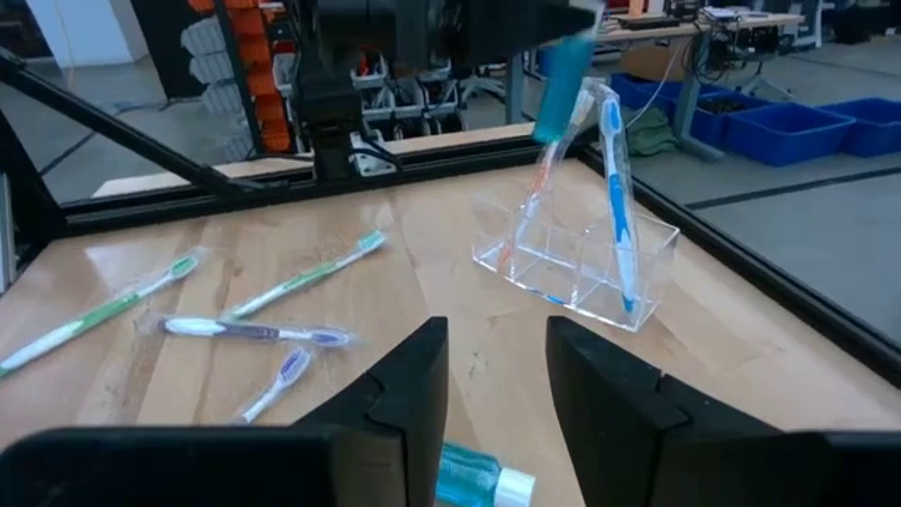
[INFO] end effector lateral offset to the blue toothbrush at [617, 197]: 12.8 cm to the right
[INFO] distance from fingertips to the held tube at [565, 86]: 23.9 cm
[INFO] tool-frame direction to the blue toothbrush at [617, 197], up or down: down
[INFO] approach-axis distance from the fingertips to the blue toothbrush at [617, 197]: 28.0 cm
